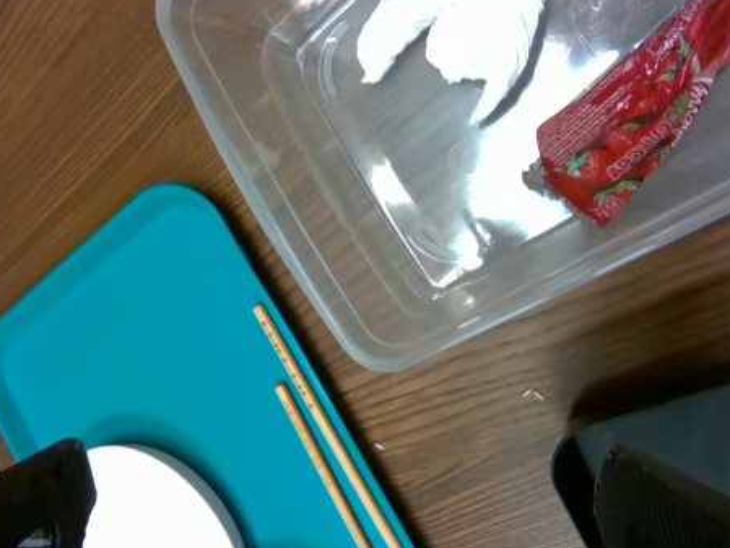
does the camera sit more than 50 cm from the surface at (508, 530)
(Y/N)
N
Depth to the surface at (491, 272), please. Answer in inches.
about 11.2 in
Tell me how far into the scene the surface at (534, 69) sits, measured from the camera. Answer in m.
about 0.259 m
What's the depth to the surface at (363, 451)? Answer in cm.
about 33.0 cm
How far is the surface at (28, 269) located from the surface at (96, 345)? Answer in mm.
about 91 mm
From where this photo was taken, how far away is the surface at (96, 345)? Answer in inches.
about 15.6 in
